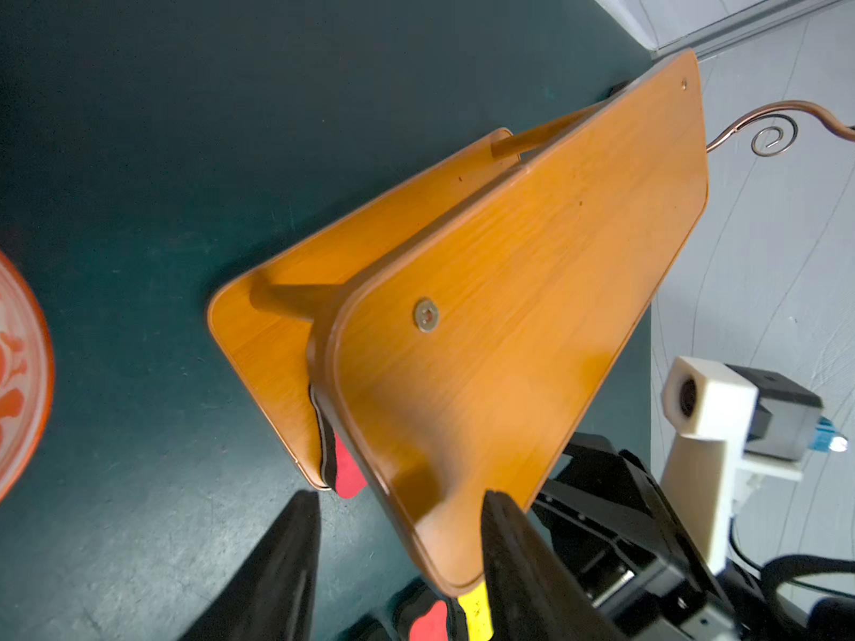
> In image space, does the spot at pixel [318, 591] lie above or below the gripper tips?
The spot at pixel [318, 591] appears below the gripper tips in the 2D image.
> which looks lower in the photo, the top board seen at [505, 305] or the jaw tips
In the photo, the jaw tips appear lower than the top board seen at [505, 305].
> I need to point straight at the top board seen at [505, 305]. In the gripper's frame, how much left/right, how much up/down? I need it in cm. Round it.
Move the gripper 3 cm to the right and 4 cm up.
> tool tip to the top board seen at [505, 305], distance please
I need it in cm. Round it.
That's about 6 cm.
